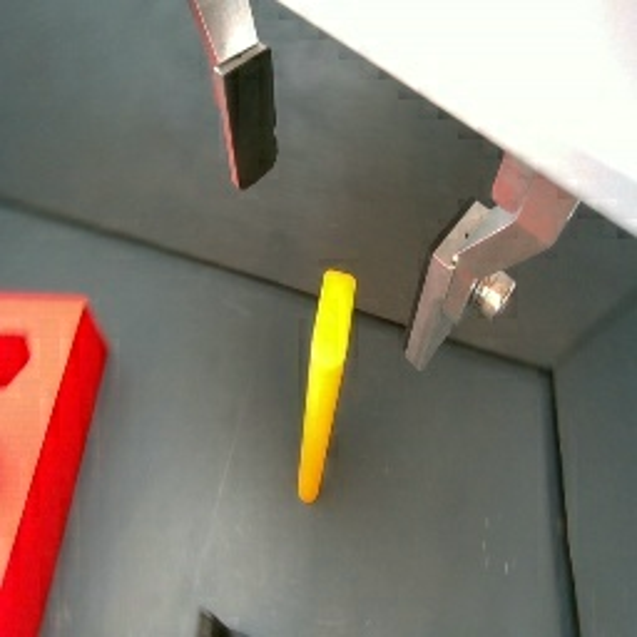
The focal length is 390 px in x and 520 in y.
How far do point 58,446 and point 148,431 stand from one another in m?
0.060

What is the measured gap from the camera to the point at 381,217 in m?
0.336

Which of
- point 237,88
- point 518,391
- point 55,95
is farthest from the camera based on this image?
point 55,95

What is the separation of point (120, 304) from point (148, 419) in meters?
0.094

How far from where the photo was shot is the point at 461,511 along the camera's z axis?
287 millimetres

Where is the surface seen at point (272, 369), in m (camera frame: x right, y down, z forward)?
(-0.033, 0.033, 0.331)

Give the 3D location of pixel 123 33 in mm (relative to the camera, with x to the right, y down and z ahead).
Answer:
(-169, -192, 345)

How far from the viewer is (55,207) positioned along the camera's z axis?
38.5cm

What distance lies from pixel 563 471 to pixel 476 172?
0.616ft

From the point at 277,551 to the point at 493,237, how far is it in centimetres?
23.3

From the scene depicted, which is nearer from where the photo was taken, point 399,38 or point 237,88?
point 399,38

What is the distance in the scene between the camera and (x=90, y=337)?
300 millimetres

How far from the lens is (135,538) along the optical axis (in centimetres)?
26.7

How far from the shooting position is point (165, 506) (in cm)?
27.7

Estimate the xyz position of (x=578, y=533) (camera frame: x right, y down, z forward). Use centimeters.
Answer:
(18.8, 11.4, 27.0)

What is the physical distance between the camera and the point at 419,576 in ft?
0.874

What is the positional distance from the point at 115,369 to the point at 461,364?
0.296 meters

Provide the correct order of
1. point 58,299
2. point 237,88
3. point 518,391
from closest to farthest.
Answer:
point 237,88 < point 58,299 < point 518,391

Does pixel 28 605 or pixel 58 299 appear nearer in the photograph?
pixel 28 605

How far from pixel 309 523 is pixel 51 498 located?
0.173 m

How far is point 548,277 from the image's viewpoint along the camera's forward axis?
321mm

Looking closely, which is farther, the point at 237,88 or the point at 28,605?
the point at 28,605

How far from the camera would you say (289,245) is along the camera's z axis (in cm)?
35.3
